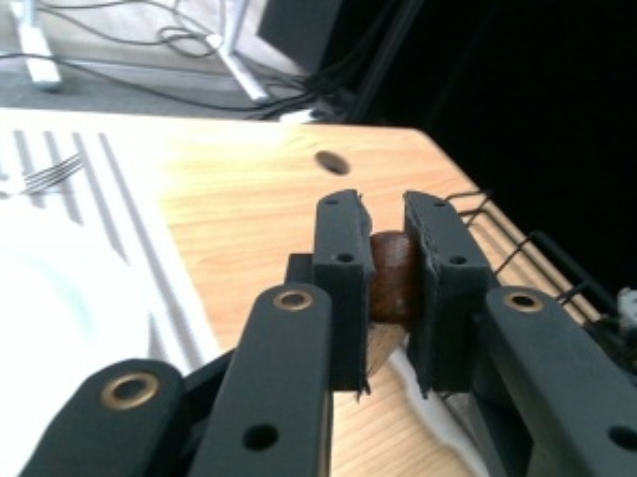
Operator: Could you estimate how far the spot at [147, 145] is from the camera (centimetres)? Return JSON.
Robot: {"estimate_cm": 49.2}
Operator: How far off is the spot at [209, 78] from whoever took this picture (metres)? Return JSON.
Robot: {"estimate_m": 1.995}
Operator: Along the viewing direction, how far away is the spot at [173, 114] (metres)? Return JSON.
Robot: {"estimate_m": 1.708}
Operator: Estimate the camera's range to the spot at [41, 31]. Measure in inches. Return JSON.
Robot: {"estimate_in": 69.1}
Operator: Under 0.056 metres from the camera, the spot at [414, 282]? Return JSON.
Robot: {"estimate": false}
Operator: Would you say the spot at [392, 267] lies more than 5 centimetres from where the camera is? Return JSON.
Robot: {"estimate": true}
